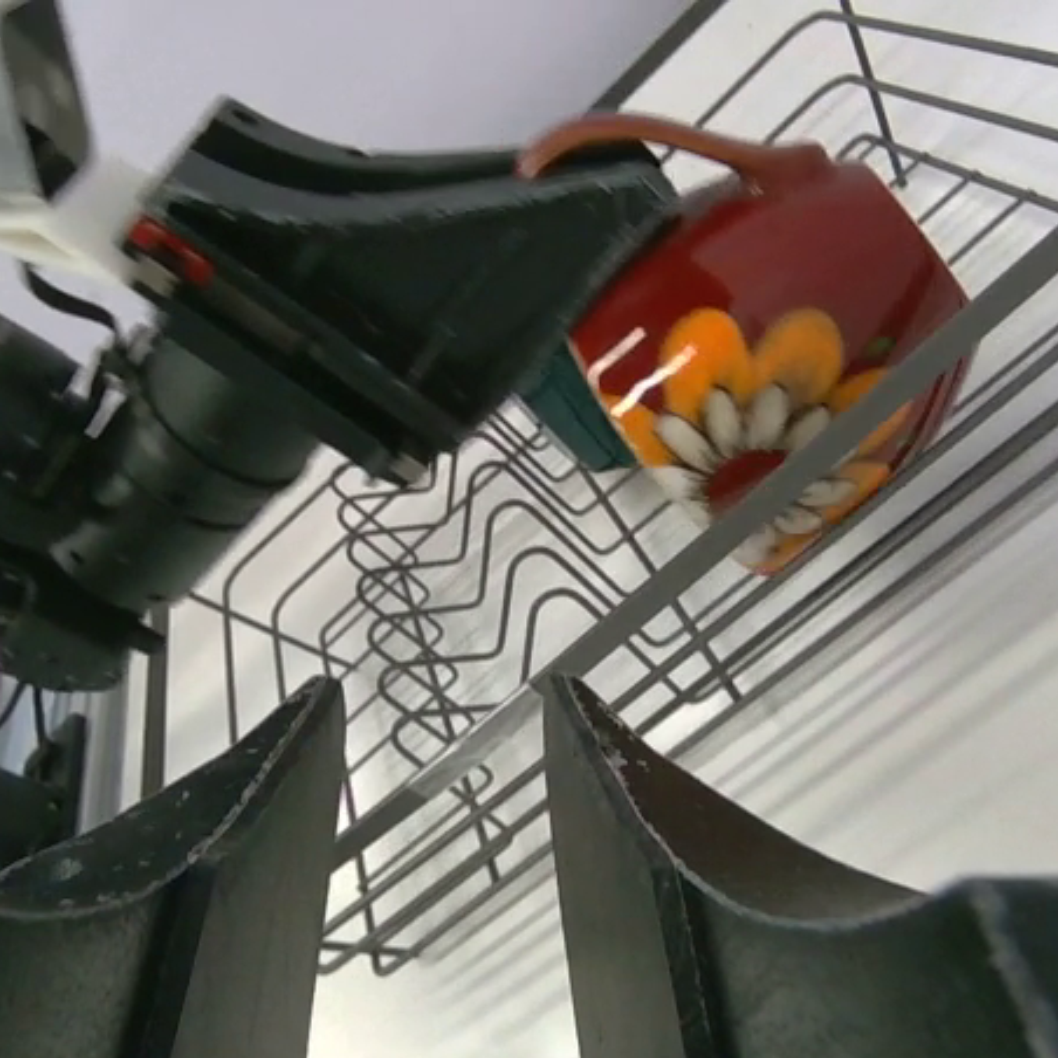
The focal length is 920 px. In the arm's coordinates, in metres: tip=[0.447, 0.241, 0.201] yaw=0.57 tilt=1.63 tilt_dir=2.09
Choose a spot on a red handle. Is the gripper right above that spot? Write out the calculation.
Red handle: pixel (771, 165)
Going straight down, the gripper lands at: (854, 1001)
Error right in the picture ≈ 0.081 m (measured in the arm's xy plane; from this camera angle, the point appears left of the landing spot)
Error up in the picture ≈ 0.142 m
Picture right, in the arm's axes = (cos(yaw), sin(yaw)) = (cos(0.57), sin(0.57)) = (0.842, 0.540)
Picture up, in the arm's axes = (-sin(yaw), cos(yaw)) = (-0.540, 0.842)
Move = error right · picture right + error up · picture up = 0.081 · (0.842, 0.540) + 0.142 · (-0.540, 0.842) = (-0.008, 0.163) m
Goal = tip + move = (0.447, 0.241) + (-0.008, 0.163) = (0.439, 0.404) m
Distance to move = √((-0.008)² + 0.163²) = 0.163 m
Lined up (within 0.02 m)? 0.163 ≥ 0.02, so no
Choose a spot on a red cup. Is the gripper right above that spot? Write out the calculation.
Red cup: pixel (797, 282)
Going straight down, the gripper lands at: (854, 1001)
Error right in the picture ≈ 0.074 m (measured in the arm's xy plane; from this camera angle, the point appears left of the landing spot)
Error up in the picture ≈ 0.112 m
Picture right, in the arm's axes = (cos(yaw), sin(yaw)) = (cos(0.57), sin(0.57)) = (0.842, 0.540)
Picture up, in the arm's axes = (-sin(yaw), cos(yaw)) = (-0.540, 0.842)
Move = error right · picture right + error up · picture up = 0.074 · (0.842, 0.540) + 0.112 · (-0.540, 0.842) = (0.002, 0.134) m
Goal = tip + move = (0.447, 0.241) + (0.002, 0.134) = (0.449, 0.375) m
Distance to move = √(0.002² + 0.134²) = 0.134 m
Lined up (within 0.02 m)? 0.134 ≥ 0.02, so no
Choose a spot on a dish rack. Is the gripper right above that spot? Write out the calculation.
Dish rack: pixel (478, 584)
Going straight down, the gripper lands at: (854, 1001)
Error right in the picture ≈ -0.120 m
Error up in the picture ≈ 0.223 m
Picture right, in the arm's axes = (cos(yaw), sin(yaw)) = (cos(0.57), sin(0.57)) = (0.842, 0.540)
Picture up, in the arm's axes = (-sin(yaw), cos(yaw)) = (-0.540, 0.842)
Move = error right · picture right + error up · picture up = -0.120 · (0.842, 0.540) + 0.223 · (-0.540, 0.842) = (-0.221, 0.123) m
Goal = tip + move = (0.447, 0.241) + (-0.221, 0.123) = (0.226, 0.364) m
Distance to move = √((-0.221)² + 0.123²) = 0.253 m
Lined up (within 0.02 m)? 0.253 ≥ 0.02, so no
